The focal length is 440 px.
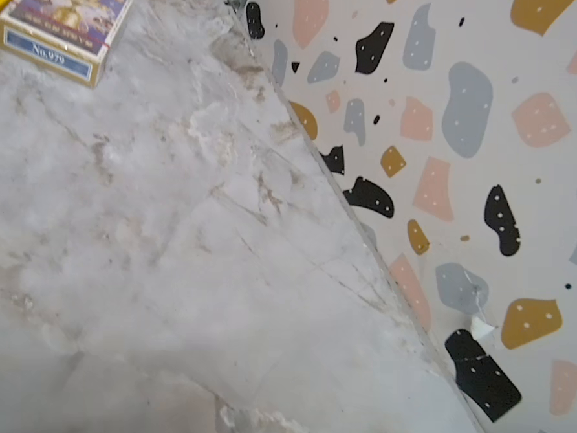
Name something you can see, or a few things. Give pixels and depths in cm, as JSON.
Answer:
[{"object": "small card box", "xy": [68, 21], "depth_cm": 25.6}]

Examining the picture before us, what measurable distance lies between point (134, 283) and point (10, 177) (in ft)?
0.255

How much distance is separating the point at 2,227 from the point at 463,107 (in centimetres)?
30.5

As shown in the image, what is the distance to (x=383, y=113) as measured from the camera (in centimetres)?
38.5

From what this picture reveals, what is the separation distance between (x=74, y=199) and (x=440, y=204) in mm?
262

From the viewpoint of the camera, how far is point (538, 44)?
0.996 ft

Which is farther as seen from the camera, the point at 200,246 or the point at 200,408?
the point at 200,246

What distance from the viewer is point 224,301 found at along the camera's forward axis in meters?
0.217

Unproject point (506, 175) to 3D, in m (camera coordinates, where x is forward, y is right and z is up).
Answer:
(0.317, 0.140, 0.024)

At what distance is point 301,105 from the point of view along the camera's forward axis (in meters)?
0.458

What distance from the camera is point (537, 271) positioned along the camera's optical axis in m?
0.304

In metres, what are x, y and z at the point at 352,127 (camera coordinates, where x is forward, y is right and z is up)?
(0.409, 0.053, 0.073)

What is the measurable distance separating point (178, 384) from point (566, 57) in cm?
28.2

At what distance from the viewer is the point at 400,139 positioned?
0.374m

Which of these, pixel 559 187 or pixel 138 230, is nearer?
pixel 138 230

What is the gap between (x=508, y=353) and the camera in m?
0.316

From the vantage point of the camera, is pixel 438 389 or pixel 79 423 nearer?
pixel 79 423

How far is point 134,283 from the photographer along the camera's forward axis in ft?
0.641
